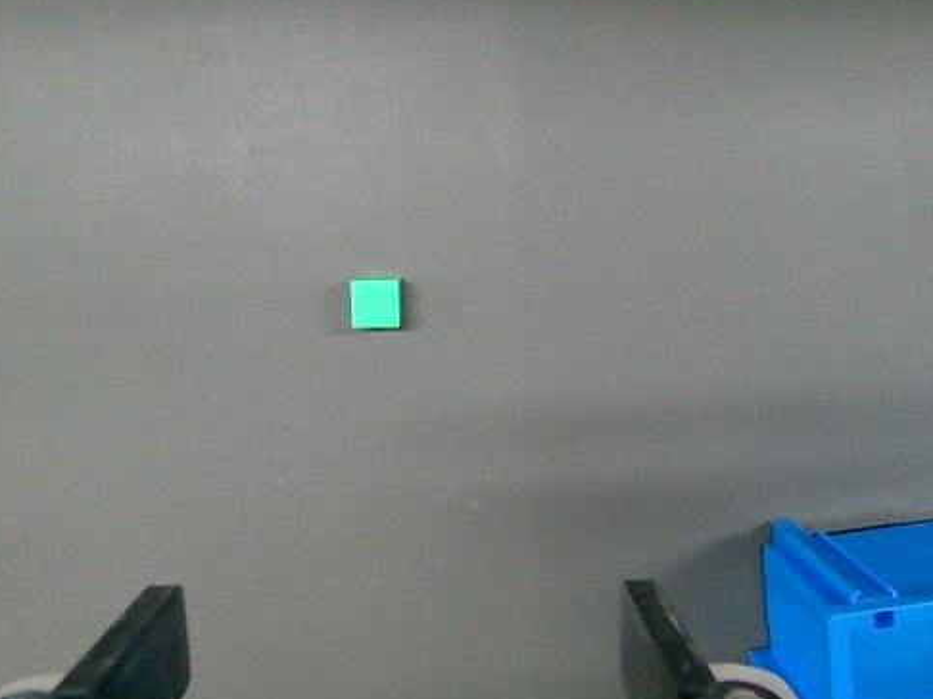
**how far do I still have to push forward to be even with the green cube
a: 25.6 cm
b: 42.3 cm
c: 115.3 cm
d: 69.8 cm**
b

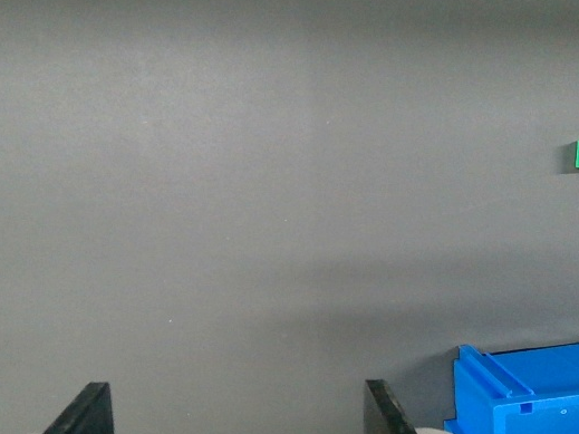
**how far do I still have to push forward to be even with the blue bin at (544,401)
a: 12.4 cm
b: 29.3 cm
c: 19.1 cm**
b

